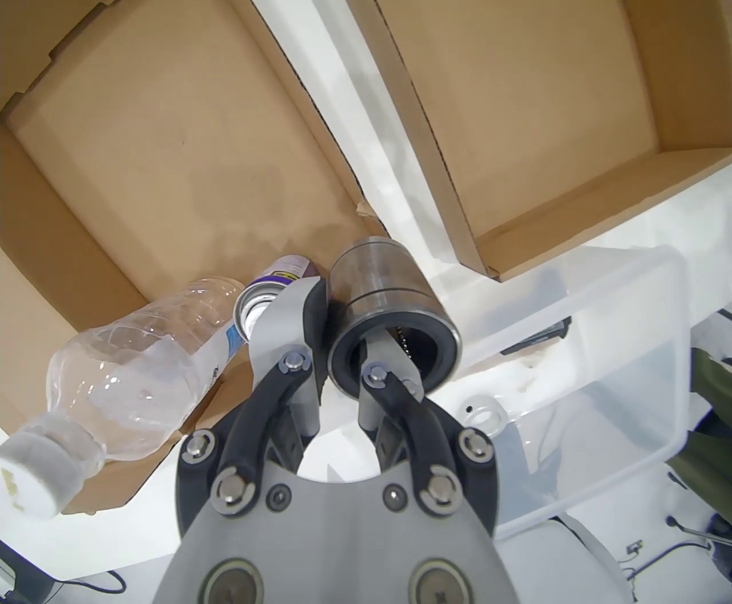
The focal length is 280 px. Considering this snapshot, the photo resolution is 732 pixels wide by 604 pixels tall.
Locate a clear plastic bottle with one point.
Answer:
(132, 372)

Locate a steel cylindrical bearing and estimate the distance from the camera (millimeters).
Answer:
(389, 303), 110 millimeters

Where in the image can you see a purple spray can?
(269, 286)

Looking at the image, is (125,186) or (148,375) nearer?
(148,375)

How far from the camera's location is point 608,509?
143.8 centimetres

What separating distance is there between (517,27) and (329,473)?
0.456 metres

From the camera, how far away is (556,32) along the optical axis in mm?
182

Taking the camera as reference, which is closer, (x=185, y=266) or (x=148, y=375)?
(x=148, y=375)

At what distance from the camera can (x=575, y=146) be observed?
210mm

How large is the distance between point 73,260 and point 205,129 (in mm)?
144

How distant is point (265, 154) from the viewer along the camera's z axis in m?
0.205

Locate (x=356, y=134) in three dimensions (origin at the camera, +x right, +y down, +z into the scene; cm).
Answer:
(0.8, -13.1, 20.6)

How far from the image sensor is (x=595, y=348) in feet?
0.909

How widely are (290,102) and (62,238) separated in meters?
0.205

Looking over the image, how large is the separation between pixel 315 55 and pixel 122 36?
0.140 meters

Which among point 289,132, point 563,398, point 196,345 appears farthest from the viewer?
point 563,398

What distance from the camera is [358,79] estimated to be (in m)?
0.194

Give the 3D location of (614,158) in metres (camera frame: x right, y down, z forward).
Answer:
(0.227, -0.125, 0.214)

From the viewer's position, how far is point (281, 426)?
0.272ft

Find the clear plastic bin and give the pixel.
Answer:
(629, 320)

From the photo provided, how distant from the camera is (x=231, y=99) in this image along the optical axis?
0.191m
